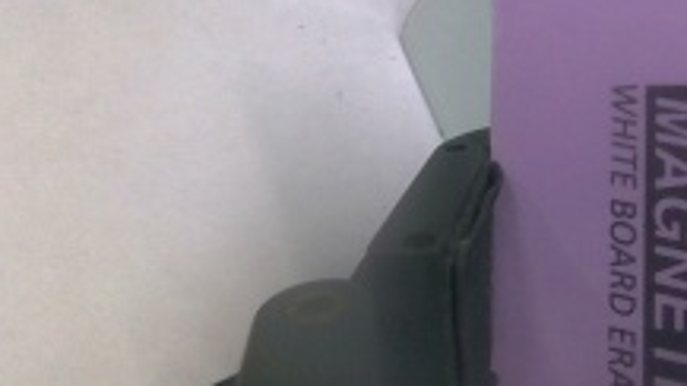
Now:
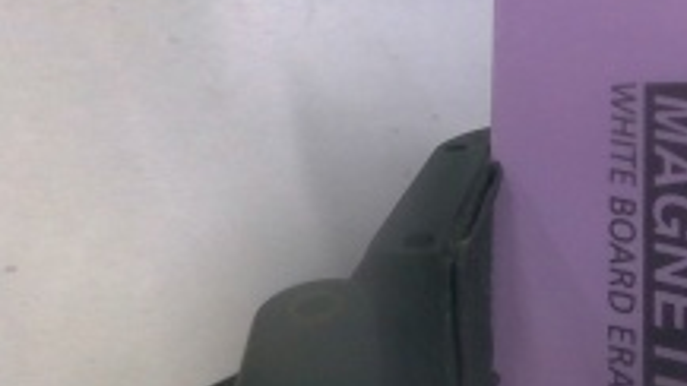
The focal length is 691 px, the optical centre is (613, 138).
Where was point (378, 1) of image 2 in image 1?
out of view
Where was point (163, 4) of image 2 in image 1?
out of view
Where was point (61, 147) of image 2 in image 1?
out of view
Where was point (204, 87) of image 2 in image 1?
out of view
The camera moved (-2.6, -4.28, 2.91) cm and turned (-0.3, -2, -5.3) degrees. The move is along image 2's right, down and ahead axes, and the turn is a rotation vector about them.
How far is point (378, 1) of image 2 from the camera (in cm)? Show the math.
In image 1: out of view, so can't triangulate
Estimated depth ≈ 16.9 cm
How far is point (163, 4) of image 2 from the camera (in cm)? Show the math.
In image 1: out of view, so can't triangulate
Estimated depth ≈ 14.3 cm
